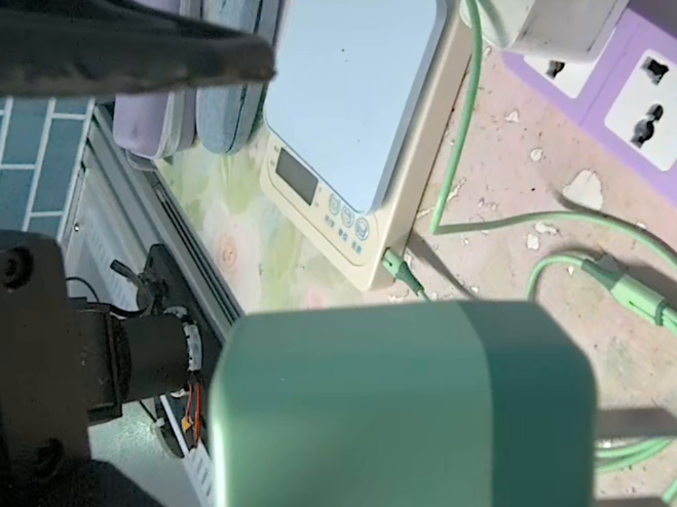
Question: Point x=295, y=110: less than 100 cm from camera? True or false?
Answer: True

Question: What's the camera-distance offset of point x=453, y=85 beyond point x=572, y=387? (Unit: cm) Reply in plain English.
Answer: With point x=572, y=387 set to zero depth, point x=453, y=85 sits at 28.6 cm.

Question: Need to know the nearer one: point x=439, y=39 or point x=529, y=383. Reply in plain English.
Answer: Of point x=439, y=39 and point x=529, y=383, the camera is closer to point x=529, y=383.

